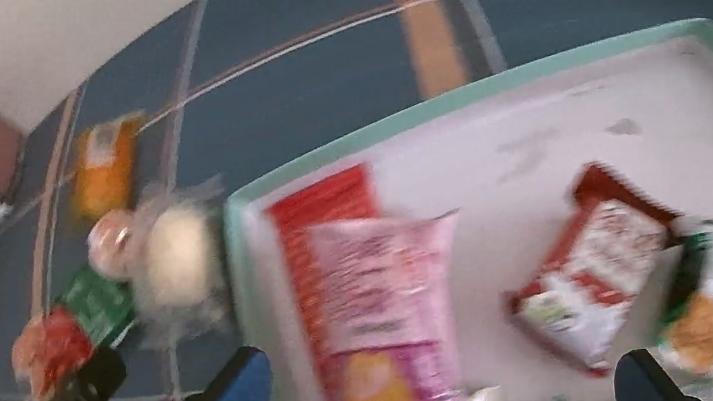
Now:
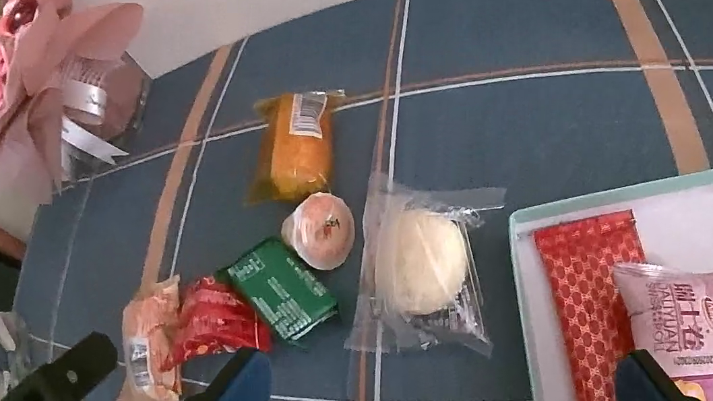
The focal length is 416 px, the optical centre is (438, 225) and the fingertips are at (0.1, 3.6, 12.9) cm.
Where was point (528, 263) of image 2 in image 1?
[266, 240]
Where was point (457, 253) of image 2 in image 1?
[197, 244]
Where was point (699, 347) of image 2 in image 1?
[383, 310]
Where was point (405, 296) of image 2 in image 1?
[157, 292]
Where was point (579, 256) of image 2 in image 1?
[309, 223]
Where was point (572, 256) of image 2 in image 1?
[303, 225]
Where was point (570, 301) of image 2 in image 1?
[300, 272]
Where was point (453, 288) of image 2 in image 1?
[198, 277]
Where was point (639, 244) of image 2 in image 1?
[371, 198]
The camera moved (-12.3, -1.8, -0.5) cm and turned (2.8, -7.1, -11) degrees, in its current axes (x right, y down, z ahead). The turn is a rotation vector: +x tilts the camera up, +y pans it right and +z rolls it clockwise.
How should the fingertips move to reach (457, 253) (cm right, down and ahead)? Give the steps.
Same point in image 1: (197, 244)
Lens distortion: too large to triangulate
Depth by eye ≈ 21.4 cm
Right of the camera = (x − centre x) × depth / focal length = (457 − 438) × 21.4 / 416 = 1.0 cm
Down from the camera = (y − centre y) × depth / focal length = (253 − 225) × 21.4 / 416 = 1.4 cm
Offset = (right, down, depth) − fingertips = (1.0, 1.4, 21.4) − (0.1, 3.6, 12.9) = (0.9, -2.2, 8.5) cm
If I closed now, would that point be between the fingertips? no
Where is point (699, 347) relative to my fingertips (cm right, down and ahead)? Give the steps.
Same point in image 1: (383, 310)
Lens distortion: too large to triangulate
Depth by eye ≈ 15.3 cm
Right of the camera ≈ 11.6 cm
Down from the camera ≈ 5.4 cm
Offset = (right, down, depth) − fingertips = (11.6, 5.4, 15.3) − (0.1, 3.6, 12.9) = (11.5, 1.8, 2.4) cm
If I closed now, would that point be between the fingertips? no
